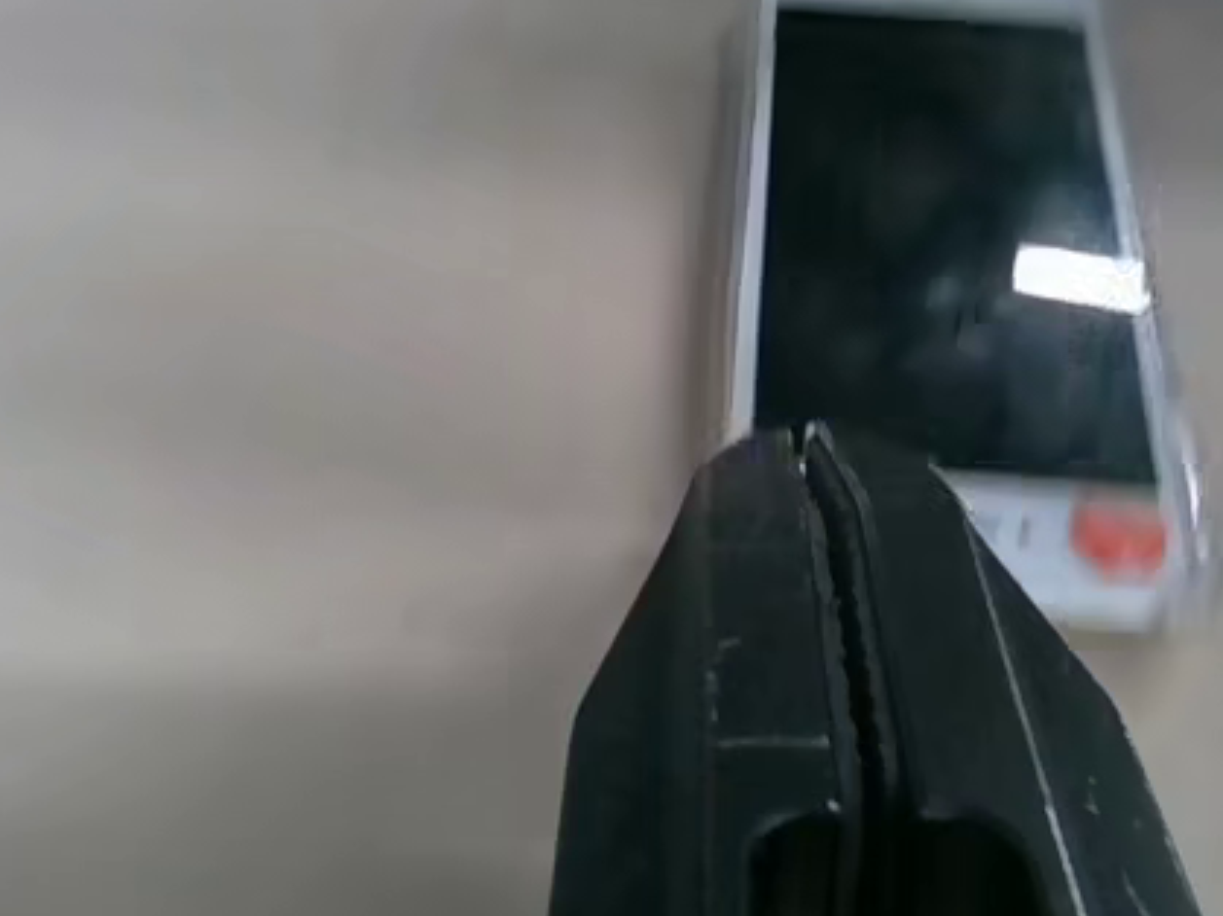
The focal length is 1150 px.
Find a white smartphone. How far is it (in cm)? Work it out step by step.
Position in the image: (938, 269)
Endpoints: (721, 277), (1152, 291)
Size in pixels = sqrt((1152 - 721)^2 + (291 - 277)^2) = 431 px
Physical size: about 6.1 cm
Distance from the camera = focal length * physical size / size in pixels = 1150 * 6.1 / 431 = 16.3 cm
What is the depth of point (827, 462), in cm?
8.2
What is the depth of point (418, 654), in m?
0.13
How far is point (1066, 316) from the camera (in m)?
0.16
